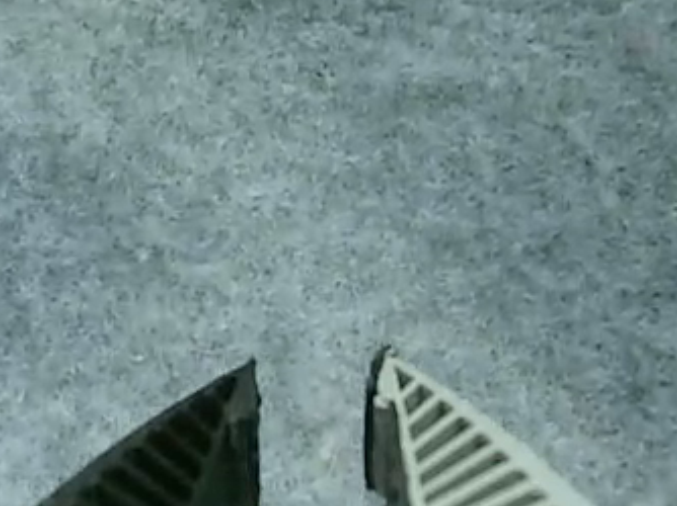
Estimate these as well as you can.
How far does point (82, 387) lie from the point of view of this shot?
7.6 inches

Estimate the camera's range to point (286, 249).
7.7 inches

Given 3.3 inches, is point (76, 175) nearer the camera than that? Answer yes or no.
no

Need depth of point (396, 284) from the camera.
7.6 inches

Tell me the distance between point (76, 175) and point (396, 284).
2.9 inches

